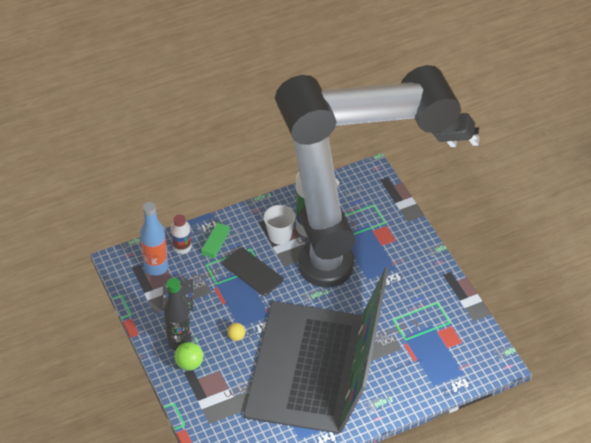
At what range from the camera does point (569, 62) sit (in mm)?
5456

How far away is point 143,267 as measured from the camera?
380.0 cm

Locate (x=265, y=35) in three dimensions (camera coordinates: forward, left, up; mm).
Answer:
(5551, 110, 686)

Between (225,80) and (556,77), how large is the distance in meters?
1.186

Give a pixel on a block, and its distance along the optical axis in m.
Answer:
(216,241), 3.831 m

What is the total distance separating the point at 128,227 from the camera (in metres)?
4.965

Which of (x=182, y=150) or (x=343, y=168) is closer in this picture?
(x=343, y=168)

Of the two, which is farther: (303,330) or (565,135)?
(565,135)

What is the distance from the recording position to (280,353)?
11.867ft

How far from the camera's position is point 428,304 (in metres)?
3.724

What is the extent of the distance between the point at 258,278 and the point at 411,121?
165.7 cm

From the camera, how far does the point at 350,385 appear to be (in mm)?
3509

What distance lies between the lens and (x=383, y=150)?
5.182 meters

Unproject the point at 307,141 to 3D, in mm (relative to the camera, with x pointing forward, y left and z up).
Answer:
(3331, -27, 177)

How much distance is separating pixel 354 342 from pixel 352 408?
0.277 m

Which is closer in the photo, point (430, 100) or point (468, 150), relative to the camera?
point (430, 100)

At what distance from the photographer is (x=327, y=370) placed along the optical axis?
141.16 inches

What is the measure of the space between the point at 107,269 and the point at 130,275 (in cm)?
6.3
